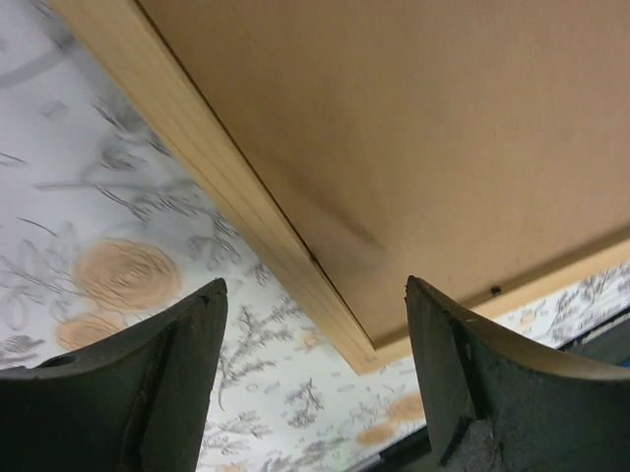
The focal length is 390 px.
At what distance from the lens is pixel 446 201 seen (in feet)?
0.493

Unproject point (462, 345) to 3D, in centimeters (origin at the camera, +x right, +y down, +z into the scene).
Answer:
(3.3, 2.6, 9.0)

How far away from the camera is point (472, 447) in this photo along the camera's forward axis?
85mm

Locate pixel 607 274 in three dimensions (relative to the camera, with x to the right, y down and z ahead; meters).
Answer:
(0.157, 0.021, 0.209)

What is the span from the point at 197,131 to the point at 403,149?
67 mm

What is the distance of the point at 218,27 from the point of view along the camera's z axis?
0.335 ft

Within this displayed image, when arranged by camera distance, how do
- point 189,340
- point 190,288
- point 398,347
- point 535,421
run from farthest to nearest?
point 398,347, point 190,288, point 189,340, point 535,421

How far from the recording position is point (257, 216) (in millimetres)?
136

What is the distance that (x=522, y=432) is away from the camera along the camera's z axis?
65 mm

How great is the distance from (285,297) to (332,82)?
9.9 centimetres

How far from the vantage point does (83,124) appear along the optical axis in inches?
4.58

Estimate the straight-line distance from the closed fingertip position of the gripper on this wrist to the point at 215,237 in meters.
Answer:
0.044

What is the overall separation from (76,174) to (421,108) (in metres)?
0.115

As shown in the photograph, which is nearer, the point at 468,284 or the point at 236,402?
the point at 468,284

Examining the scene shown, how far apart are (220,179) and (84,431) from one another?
8.2 centimetres

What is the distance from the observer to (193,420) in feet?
0.352

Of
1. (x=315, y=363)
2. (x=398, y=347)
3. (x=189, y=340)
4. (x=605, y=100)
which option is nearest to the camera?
(x=189, y=340)

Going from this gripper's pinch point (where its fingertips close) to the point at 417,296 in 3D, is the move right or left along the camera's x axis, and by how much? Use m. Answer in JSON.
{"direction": "right", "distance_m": 0.035}

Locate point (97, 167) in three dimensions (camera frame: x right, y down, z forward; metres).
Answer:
(-0.073, -0.023, 0.125)

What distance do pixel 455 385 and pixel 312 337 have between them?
111mm

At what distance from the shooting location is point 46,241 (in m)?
0.138

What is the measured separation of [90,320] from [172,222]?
64 millimetres

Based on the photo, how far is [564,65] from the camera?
0.123 metres

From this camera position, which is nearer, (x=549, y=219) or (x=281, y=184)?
(x=281, y=184)

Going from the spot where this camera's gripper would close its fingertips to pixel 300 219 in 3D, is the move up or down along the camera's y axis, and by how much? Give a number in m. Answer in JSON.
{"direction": "up", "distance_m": 0.026}

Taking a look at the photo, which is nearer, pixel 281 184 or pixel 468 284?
pixel 281 184

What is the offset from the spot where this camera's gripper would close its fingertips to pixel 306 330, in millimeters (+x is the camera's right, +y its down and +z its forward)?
(-5, 28, 45)
